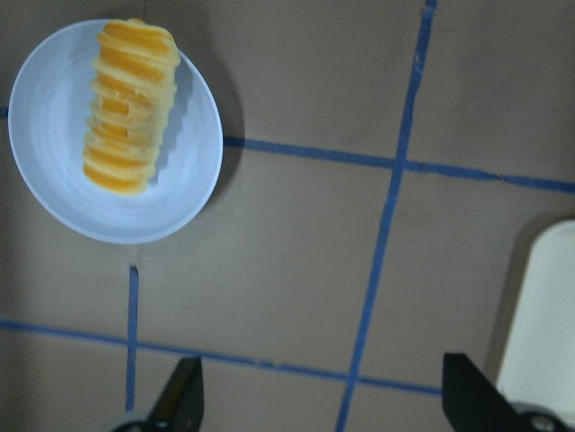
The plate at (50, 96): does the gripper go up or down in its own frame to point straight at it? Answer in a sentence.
To aim directly at the plate at (50, 96), the end effector must shift, in its own frame, up.
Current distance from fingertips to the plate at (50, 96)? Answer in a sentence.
The separation between the fingertips and the plate at (50, 96) measures 0.366 meters.
